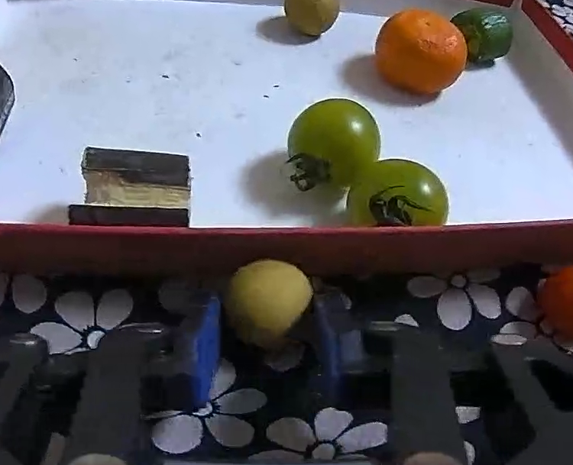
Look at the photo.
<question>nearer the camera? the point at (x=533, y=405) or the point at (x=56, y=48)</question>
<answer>The point at (x=533, y=405).</answer>
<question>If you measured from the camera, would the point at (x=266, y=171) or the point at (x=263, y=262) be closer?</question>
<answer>The point at (x=263, y=262).</answer>
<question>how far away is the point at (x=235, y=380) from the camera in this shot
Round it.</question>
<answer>16 cm.</answer>
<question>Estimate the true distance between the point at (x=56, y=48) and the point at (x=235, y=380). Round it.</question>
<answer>19 cm.</answer>
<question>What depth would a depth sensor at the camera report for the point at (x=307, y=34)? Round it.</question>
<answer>29 cm.</answer>
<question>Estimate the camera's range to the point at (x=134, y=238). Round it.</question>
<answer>15 cm.</answer>
